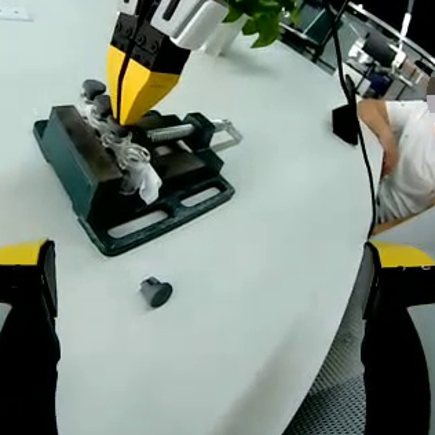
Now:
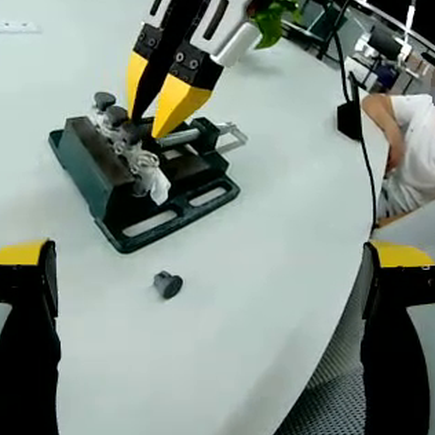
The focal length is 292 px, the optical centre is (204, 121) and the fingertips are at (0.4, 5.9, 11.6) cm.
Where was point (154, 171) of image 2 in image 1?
[145, 167]
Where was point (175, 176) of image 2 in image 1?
[166, 174]
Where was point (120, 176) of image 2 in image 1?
[106, 172]
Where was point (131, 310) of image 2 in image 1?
[119, 317]
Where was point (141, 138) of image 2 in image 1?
[130, 130]
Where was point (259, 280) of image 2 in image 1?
[255, 285]
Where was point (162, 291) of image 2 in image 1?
[150, 299]
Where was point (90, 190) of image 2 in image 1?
[73, 186]
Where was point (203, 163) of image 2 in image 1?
[196, 161]
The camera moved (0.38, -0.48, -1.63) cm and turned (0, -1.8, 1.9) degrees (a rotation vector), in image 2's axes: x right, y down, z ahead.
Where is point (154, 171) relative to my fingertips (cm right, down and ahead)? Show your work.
Same point in image 1: (145, 167)
Lens distortion: small
Corrected for the turn = (145, 167) rotated by (0, 1.8, -1.9) degrees = (156, 169)
Parallax in x = 156 - 154 = 2 px, too small to triangulate
Depth by eye: about 20.5 cm
Right of the camera = (x - centre x) * depth / focal length = (154 - 204) * 20.5 / 292 = -3.5 cm
Down from the camera = (y - centre y) * depth / focal length = (171 - 121) * 20.5 / 292 = 3.5 cm
Offset = (right, down, depth) - fingertips = (-3.5, 3.5, 20.5) - (0.4, 5.9, 11.6) = (-3.9, -2.4, 8.9) cm
If I closed now, would that point be between the fingertips? no
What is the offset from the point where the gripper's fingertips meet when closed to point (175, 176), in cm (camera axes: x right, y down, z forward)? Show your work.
Same point in image 1: (166, 174)
Lens distortion: small
Corrected for the turn = (166, 174) rotated by (0, 1.8, -1.9) degrees = (177, 175)
Parallax in x = 177 - 175 = 2 px, too small to triangulate
Depth by eye: about 24.4 cm
Right of the camera = (x - centre x) * depth / focal length = (175 - 204) * 24.4 / 292 = -2.4 cm
Down from the camera = (y - centre y) * depth / focal length = (176 - 121) * 24.4 / 292 = 4.6 cm
Offset = (right, down, depth) - fingertips = (-2.4, 4.6, 24.4) - (0.4, 5.9, 11.6) = (-2.8, -1.3, 12.8) cm
If I closed now, would that point be between the fingertips? no
